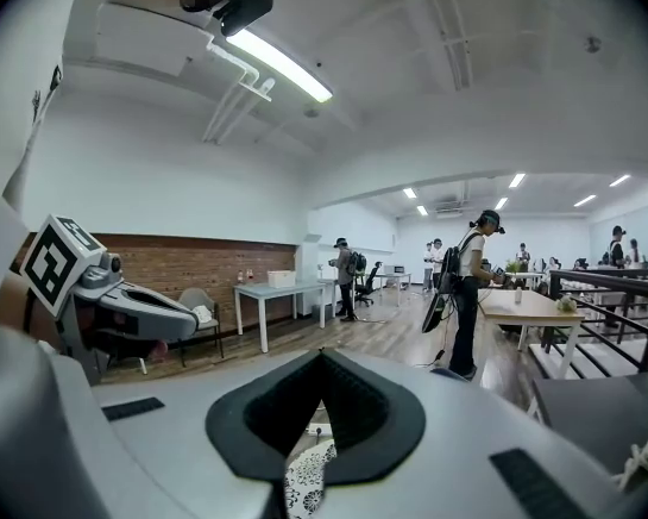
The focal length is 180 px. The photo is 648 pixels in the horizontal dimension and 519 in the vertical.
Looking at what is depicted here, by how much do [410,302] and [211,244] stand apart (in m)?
4.675

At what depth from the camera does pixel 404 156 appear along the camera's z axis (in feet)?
7.040

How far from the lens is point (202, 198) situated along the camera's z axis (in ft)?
6.575

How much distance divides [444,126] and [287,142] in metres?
2.456

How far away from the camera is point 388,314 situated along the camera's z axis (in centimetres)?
351.1

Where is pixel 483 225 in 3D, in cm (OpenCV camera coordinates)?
(145.6, -31.2, 130.8)

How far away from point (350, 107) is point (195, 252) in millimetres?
3025

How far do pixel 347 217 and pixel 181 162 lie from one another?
3.810 m

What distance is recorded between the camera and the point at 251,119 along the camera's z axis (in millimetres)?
2102

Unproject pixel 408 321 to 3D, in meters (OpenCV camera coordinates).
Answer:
(1.568, 1.157, 3.044)

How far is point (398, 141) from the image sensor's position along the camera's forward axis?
217.1 cm

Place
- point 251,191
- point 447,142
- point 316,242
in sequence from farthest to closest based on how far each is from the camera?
point 316,242
point 251,191
point 447,142

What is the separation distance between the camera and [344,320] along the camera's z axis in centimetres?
324.0

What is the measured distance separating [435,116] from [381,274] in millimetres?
3570

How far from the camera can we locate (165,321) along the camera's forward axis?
0.434 feet

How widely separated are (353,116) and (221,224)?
253.3cm

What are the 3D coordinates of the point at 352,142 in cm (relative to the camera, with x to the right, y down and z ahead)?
(47.6, -194.4, 264.5)

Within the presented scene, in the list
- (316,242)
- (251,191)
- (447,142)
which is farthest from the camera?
(316,242)

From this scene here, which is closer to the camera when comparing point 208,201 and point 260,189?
point 208,201

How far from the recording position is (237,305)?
7.960ft

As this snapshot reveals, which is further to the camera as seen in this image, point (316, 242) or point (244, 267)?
point (316, 242)

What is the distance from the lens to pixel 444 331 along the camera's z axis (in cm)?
244.2

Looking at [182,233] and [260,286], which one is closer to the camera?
[182,233]
